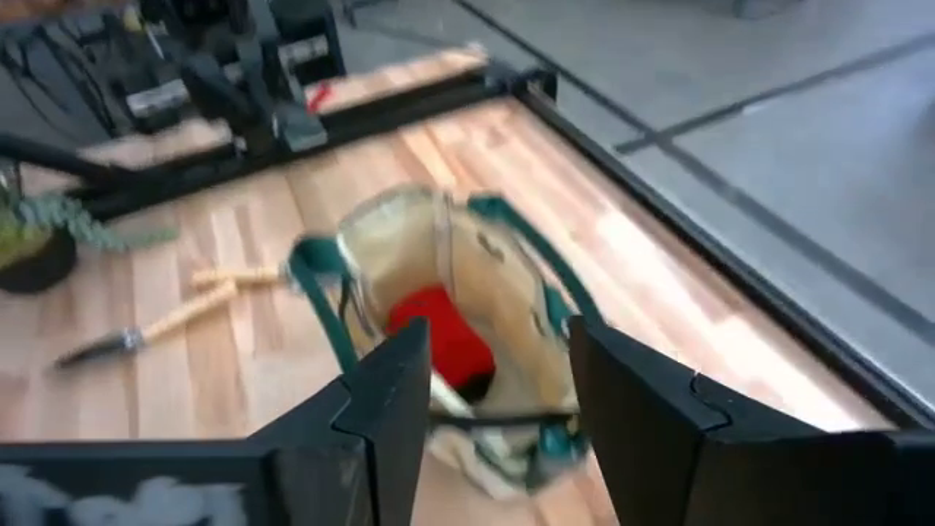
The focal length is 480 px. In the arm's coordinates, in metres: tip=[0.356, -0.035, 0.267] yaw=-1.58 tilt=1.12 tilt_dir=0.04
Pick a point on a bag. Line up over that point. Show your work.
Bag: at (417, 241)
Spot straight below the gripper: below the picture
Error right in the picture: about -0.066 m
Error up in the picture: about 0.205 m
Picture right, in the arm's axes = (cos(yaw), sin(yaw)) = (cos(-1.58), sin(-1.58)) = (-0.009, -1.000)
Picture up, in the arm's axes = (-sin(yaw), cos(yaw)) = (1.000, -0.009)
Move = error right * picture right + error up * picture up = -0.066 * (-0.009, -1.000) + 0.205 * (1.000, -0.009) = (0.206, 0.064) m
Target = tip + move = (0.356, -0.035) + (0.206, 0.064) = (0.562, 0.029) m
Length of the move = sqrt(0.206^2 + 0.064^2) = 0.216 m
Lined up to begin with (within 0.02 m)? 0.216 >= 0.02, so no
